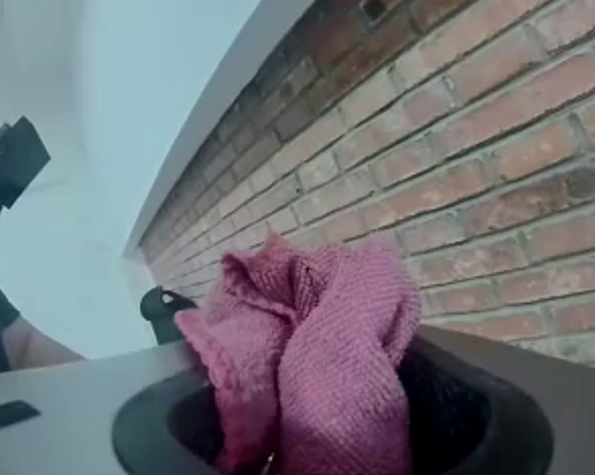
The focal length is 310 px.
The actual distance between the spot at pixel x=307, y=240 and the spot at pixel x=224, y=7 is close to 50.3 cm.
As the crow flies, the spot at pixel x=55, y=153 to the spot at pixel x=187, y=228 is 180.6 cm.
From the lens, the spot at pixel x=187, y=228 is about 130.2 cm away.
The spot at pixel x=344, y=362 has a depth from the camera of 7.7 cm.
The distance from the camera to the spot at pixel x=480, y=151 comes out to 35.3 cm.
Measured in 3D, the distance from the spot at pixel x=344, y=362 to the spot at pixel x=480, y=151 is 38.7 cm.
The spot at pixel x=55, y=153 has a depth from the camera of 212.4 cm.
